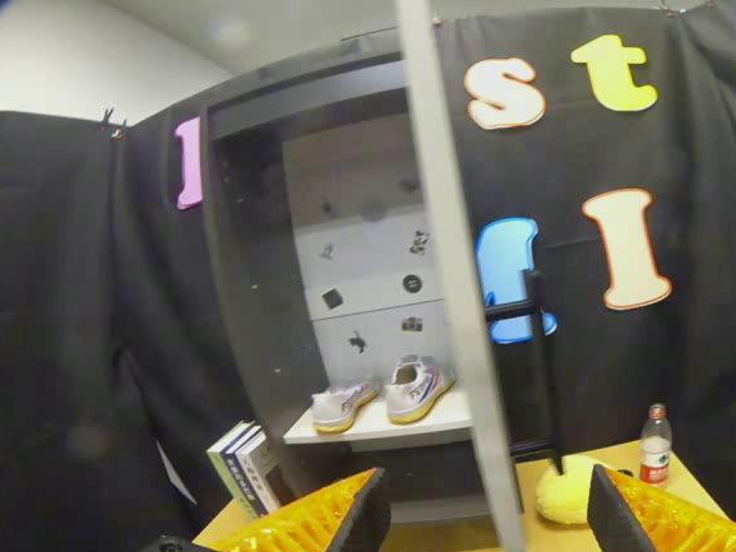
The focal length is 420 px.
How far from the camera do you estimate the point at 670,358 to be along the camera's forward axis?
753 millimetres

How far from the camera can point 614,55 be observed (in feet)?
2.56

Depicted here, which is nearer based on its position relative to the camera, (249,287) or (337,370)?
(249,287)

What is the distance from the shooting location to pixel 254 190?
0.74 metres

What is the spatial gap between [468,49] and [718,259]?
2.737 ft

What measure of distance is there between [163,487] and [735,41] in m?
2.05

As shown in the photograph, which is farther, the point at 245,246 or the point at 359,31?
the point at 359,31

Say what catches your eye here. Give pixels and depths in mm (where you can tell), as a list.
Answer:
- black bar handle [540,366]
- dark open-fronted shoe cabinet [249,255]: 688 mm
- pale shelf [384,430]: 586 mm

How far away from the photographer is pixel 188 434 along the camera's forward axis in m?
1.03

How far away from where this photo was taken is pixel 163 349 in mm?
1036

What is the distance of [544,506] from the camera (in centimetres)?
59.7

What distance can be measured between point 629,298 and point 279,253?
746mm

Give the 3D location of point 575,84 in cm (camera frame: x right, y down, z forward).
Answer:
(45.3, -54.9, 82.0)

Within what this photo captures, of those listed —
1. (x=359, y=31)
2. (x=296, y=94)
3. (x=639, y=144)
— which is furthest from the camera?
(x=359, y=31)

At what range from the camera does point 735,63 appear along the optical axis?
23.23 inches

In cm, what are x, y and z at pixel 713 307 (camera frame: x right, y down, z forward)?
(74.2, 6.7, 68.1)

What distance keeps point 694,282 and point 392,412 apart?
2.377ft

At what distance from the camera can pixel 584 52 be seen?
805 mm
